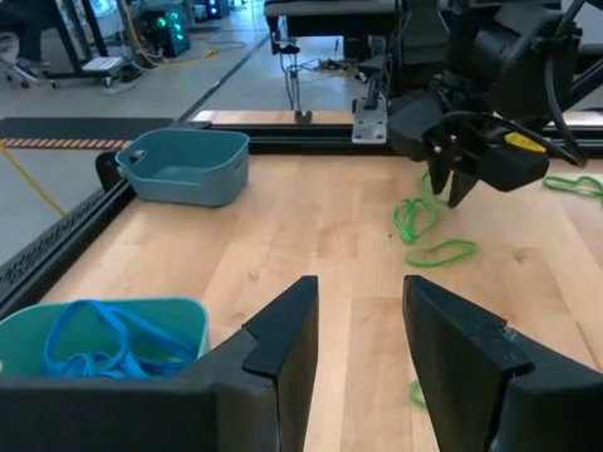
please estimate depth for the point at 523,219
44 centimeters.
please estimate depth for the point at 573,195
47 centimeters.
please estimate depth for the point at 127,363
29 centimeters.
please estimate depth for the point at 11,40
403 centimeters.
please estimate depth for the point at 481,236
42 centimeters.
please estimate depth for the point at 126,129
303 centimeters.
